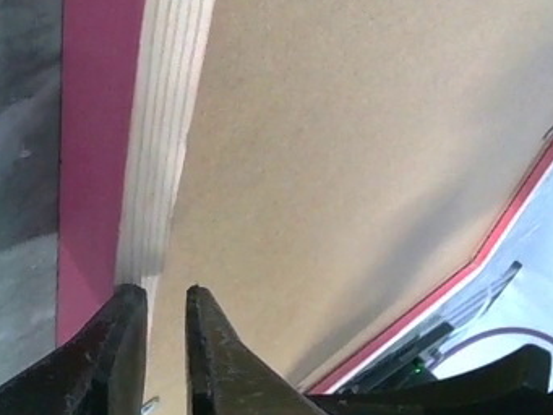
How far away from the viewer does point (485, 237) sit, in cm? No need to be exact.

47 cm.

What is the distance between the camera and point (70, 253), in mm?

150 mm.

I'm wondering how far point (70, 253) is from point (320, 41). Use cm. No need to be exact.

7 cm.

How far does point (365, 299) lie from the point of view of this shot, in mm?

356 mm.

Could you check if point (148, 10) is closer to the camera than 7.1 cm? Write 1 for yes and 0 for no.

0

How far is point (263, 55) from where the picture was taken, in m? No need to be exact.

0.15 m.

